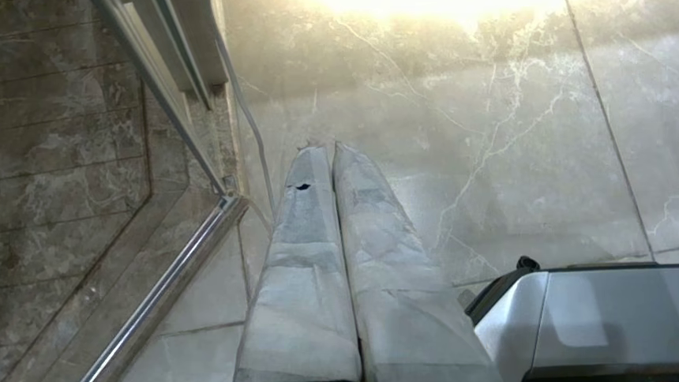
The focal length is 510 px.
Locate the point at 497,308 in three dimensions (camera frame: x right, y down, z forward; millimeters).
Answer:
(143, 110, 502)

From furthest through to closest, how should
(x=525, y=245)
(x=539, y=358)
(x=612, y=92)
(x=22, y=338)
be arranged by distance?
1. (x=612, y=92)
2. (x=525, y=245)
3. (x=22, y=338)
4. (x=539, y=358)

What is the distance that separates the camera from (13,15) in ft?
2.451

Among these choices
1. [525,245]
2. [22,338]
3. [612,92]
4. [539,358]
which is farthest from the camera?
[612,92]

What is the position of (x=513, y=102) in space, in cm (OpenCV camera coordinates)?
(26.2, -13.5, 82.8)

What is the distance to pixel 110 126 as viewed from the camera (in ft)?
2.371

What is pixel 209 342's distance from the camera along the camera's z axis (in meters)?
0.677

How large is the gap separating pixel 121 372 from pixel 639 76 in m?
0.884

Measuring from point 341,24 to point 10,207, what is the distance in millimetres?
562

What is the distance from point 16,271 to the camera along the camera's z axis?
25.37 inches

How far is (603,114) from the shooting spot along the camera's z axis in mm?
839

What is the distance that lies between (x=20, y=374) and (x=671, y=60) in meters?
1.056

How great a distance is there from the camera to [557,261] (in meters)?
0.775

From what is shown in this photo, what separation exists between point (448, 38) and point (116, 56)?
1.701 ft

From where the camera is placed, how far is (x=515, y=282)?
505 millimetres

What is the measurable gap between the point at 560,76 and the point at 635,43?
0.464 feet

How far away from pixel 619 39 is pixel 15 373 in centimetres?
101.1

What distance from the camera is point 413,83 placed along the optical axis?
2.684 feet

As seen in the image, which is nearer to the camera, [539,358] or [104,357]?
[539,358]

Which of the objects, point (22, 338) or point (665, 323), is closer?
point (665, 323)

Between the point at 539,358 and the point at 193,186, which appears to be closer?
the point at 539,358

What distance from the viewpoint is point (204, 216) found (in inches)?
27.39

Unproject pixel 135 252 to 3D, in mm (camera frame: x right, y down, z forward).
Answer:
(-279, 85, 674)
